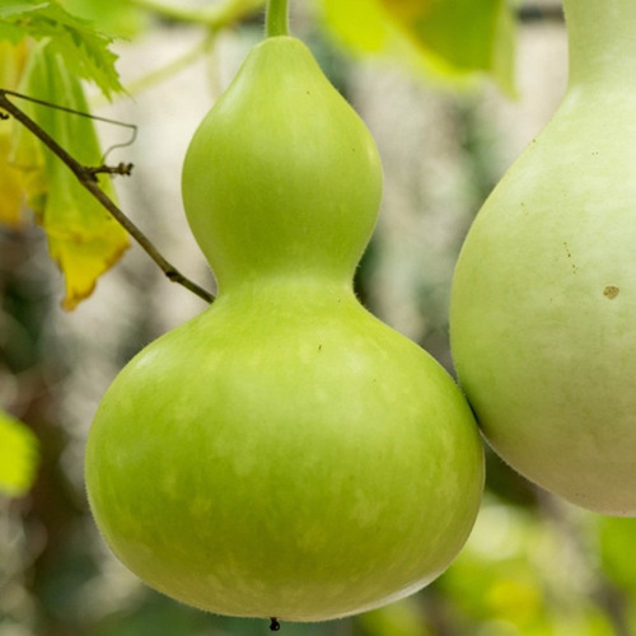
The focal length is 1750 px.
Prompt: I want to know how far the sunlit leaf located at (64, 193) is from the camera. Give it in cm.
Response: Approx. 80.1 centimetres

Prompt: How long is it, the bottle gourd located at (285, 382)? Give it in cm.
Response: Approx. 21.3 centimetres

